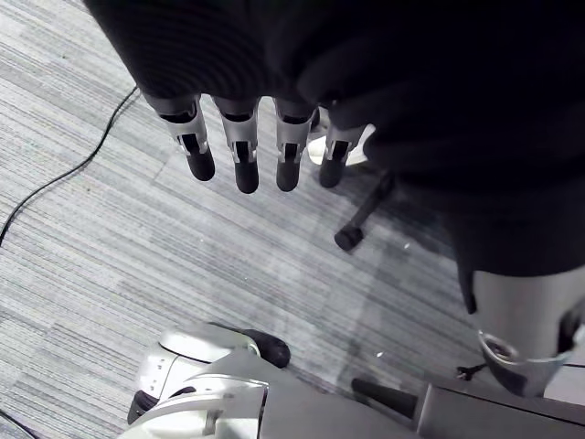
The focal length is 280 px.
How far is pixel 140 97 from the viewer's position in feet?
2.153

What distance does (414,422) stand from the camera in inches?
16.22

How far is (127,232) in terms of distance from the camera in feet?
1.886

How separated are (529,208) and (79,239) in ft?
2.289

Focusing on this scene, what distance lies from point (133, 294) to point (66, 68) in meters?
0.548

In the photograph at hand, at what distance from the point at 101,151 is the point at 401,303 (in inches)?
30.08

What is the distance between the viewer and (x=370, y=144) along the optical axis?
59 millimetres

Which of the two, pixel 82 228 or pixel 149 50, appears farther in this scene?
pixel 82 228

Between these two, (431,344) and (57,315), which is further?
(431,344)

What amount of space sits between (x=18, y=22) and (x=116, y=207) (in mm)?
526

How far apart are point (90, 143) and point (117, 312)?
36.9 centimetres

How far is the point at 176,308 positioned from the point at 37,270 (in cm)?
26.6

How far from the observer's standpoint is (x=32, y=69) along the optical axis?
0.611 meters

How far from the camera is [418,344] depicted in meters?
0.646

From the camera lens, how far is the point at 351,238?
0.668m

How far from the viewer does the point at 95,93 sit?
2.070ft

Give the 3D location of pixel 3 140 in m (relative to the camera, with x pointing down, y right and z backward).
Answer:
(-0.183, -0.613, -0.563)

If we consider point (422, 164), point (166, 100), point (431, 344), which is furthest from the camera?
point (431, 344)

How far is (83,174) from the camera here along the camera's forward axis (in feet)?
1.915

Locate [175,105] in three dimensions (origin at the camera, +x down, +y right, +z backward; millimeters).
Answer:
(-37, -37, -83)

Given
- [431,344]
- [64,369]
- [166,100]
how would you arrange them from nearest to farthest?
[166,100] → [64,369] → [431,344]

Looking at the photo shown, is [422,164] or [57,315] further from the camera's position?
[57,315]

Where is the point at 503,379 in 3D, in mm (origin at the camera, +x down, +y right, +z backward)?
(55, 75, -102)
